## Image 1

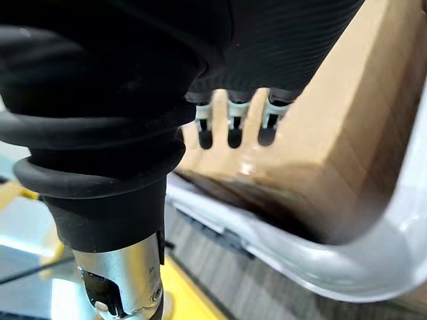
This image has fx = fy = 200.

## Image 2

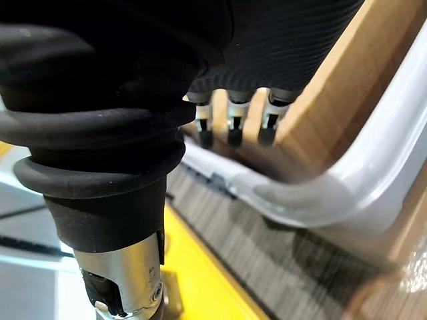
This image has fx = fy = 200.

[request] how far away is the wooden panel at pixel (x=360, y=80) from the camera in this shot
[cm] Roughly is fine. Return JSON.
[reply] {"estimate_cm": 19}
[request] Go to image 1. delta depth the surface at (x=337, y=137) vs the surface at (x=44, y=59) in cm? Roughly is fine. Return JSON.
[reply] {"estimate_cm": 10}
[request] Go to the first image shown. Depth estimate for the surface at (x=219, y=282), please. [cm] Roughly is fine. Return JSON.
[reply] {"estimate_cm": 75}
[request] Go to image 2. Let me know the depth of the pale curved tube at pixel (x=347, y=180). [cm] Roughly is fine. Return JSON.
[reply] {"estimate_cm": 14}
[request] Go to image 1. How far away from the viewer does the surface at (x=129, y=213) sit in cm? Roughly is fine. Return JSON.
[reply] {"estimate_cm": 6}
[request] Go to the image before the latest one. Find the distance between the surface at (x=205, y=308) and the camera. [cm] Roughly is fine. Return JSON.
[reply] {"estimate_cm": 52}
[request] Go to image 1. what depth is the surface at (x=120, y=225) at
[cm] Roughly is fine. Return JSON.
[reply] {"estimate_cm": 6}
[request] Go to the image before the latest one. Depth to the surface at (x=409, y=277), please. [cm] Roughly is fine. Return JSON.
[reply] {"estimate_cm": 10}
